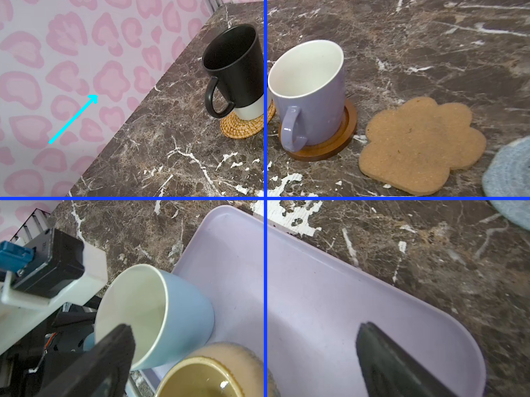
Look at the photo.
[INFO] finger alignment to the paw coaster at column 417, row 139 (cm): 20.7 to the right and 2.6 up
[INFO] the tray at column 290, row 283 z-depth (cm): 26.6
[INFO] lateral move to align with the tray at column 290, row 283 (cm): 5.7 to the right
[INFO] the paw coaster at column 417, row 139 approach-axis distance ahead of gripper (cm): 21.2
